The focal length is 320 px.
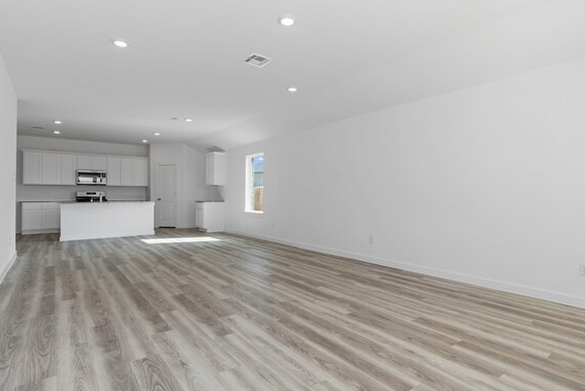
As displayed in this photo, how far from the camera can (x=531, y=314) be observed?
2909mm

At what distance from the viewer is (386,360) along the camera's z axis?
205 centimetres

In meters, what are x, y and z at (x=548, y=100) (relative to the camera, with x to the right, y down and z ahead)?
(2.64, -0.98, 3.30)

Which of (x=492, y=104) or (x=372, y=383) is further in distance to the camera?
(x=492, y=104)

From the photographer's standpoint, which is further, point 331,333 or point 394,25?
point 394,25

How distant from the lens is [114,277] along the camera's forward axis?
164 inches

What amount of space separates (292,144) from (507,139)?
4.05m

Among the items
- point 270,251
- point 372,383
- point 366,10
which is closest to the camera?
point 372,383

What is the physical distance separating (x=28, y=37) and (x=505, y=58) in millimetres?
4950

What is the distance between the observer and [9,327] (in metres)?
2.54

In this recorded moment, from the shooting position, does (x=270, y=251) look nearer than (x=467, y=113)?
No

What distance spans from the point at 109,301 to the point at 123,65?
282 centimetres

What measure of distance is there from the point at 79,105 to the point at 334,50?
196 inches

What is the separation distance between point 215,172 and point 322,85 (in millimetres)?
5473

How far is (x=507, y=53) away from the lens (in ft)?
10.7

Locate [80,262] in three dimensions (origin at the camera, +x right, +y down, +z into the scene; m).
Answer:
(-3.29, 1.04, 5.07)

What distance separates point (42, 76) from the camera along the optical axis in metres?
4.43

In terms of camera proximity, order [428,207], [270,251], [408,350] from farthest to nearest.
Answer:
1. [270,251]
2. [428,207]
3. [408,350]

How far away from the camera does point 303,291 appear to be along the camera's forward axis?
3556 millimetres

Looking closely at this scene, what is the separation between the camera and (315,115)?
5.76 metres

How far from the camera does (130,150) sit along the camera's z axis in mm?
10650

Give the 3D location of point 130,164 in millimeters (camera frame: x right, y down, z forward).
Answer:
(-5146, -986, 10287)

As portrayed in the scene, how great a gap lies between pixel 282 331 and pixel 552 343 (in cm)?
196
